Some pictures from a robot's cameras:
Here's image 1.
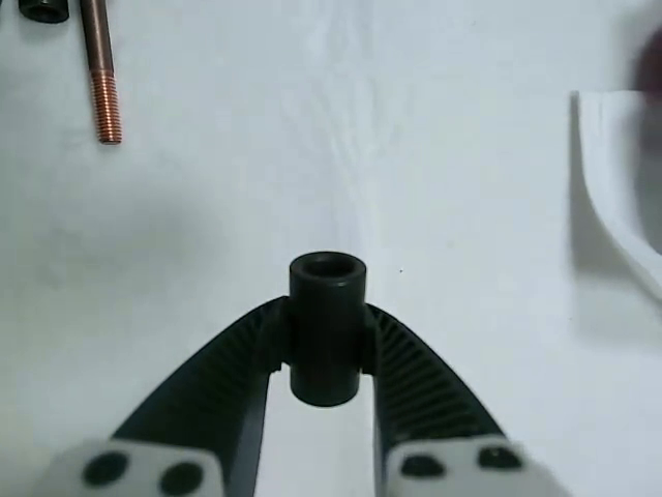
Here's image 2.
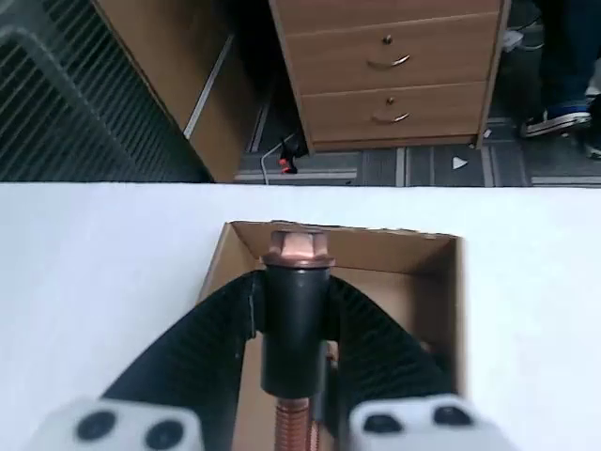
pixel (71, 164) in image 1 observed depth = 20 cm
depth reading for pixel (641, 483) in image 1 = 23 cm
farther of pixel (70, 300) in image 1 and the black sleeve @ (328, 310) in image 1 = pixel (70, 300) in image 1
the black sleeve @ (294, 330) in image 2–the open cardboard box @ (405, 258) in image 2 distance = 17 cm
